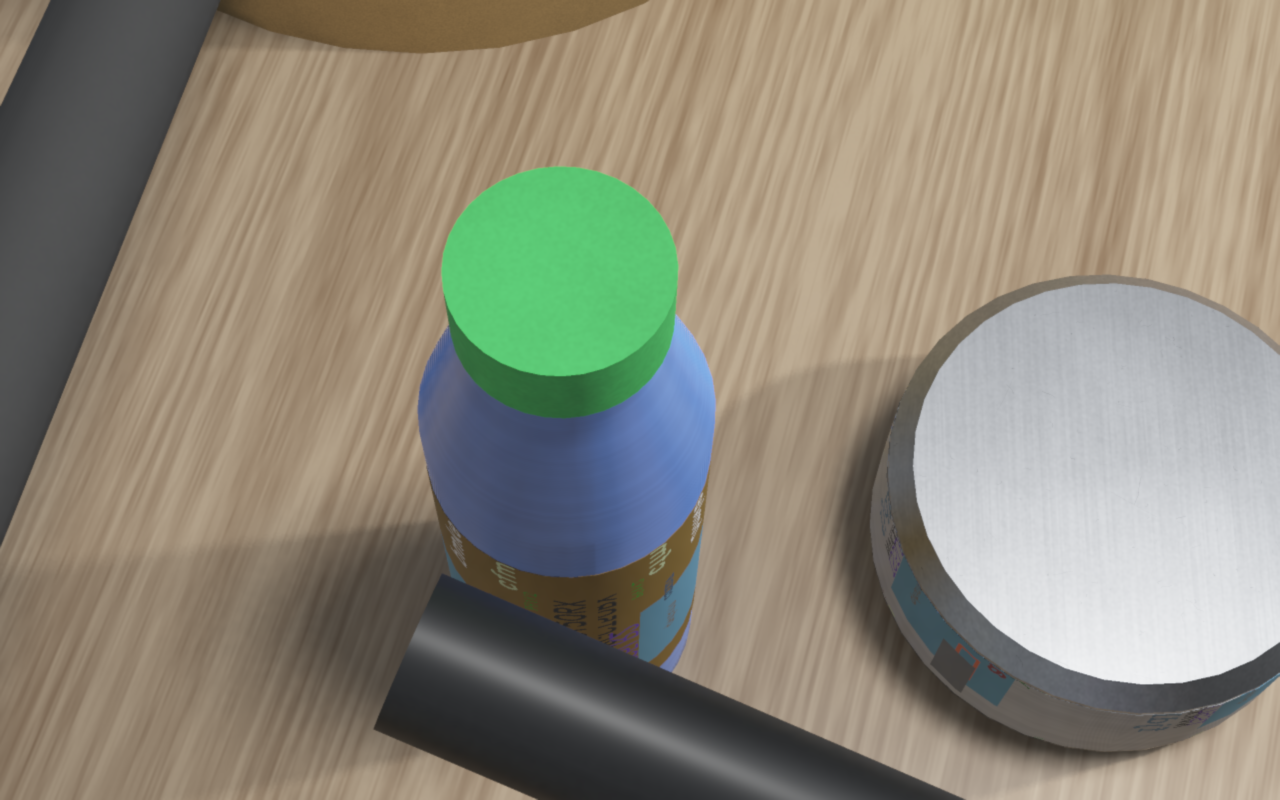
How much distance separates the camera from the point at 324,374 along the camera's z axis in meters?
0.395

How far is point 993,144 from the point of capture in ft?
1.375

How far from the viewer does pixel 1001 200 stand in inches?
16.27

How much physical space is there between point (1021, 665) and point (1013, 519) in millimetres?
26

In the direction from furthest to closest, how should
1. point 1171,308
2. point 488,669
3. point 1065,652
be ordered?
1. point 1171,308
2. point 1065,652
3. point 488,669

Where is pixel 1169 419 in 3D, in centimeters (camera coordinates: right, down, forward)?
(9.6, 0.4, 35.5)

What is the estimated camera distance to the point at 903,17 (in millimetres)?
432

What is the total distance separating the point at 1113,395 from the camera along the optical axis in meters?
0.357

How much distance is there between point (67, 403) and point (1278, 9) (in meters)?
0.273

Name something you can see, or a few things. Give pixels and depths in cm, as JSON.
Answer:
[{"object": "can", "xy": [1089, 512], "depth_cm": 34.7}]

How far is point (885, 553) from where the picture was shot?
1.190ft

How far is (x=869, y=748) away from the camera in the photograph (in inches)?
14.37

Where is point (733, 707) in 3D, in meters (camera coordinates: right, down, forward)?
(0.012, 0.039, 0.251)

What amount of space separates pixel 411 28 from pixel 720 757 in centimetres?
22.1

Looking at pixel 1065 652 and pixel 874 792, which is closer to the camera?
pixel 874 792

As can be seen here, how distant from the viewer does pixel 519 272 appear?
0.248 meters

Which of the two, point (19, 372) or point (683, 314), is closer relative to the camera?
point (19, 372)

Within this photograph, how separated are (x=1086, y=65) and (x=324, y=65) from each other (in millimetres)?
166
